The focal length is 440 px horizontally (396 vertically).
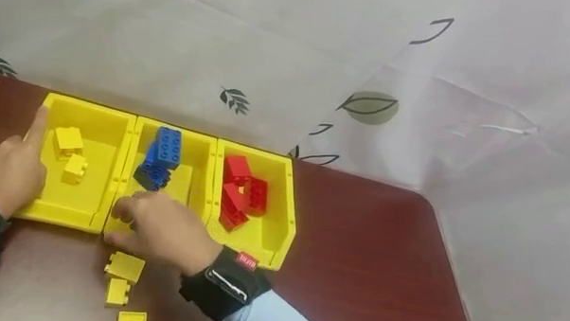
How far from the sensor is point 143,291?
515 millimetres

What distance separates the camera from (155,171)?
0.58m

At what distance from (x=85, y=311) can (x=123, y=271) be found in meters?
0.06

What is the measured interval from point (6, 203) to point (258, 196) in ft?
1.17

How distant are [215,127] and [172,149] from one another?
6.21 inches

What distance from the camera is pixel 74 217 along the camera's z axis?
49.4cm

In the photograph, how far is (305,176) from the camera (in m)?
0.82

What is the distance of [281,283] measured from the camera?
650 millimetres

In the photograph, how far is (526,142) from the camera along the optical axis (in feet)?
2.35

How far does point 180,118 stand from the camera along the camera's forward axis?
69.6 centimetres

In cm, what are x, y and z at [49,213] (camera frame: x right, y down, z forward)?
(-27.1, 6.8, 47.7)

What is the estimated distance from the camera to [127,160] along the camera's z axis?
0.54 m

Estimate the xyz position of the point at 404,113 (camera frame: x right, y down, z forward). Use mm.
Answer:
(183, -82, 716)

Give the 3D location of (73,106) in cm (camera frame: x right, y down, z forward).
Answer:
(-28.4, -8.1, 55.6)

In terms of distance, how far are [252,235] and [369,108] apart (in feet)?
0.93

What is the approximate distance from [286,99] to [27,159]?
14.89 inches

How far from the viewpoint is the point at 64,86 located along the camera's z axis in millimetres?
631
